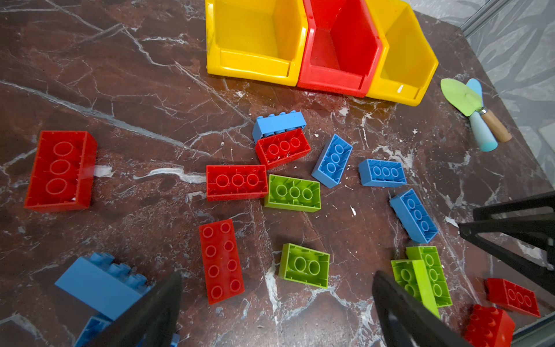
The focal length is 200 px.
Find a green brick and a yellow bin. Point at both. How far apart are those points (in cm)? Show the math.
Green brick: pixel (305, 263), depth ≈ 20.1 cm
Yellow bin: pixel (255, 30), depth ≈ 32.2 cm
Offset in the image plane ≈ 31.4 cm
Depth offset = 32.2 − 20.1 = 12.1 cm
Distance = √(offset in the image plane² + depth offset²) = √(31.4² + 12.1²) = 33.7 cm
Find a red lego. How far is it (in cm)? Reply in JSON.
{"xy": [218, 243], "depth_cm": 18.5}
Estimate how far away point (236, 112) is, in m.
0.262
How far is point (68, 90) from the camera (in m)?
0.207
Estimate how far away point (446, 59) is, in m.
0.521
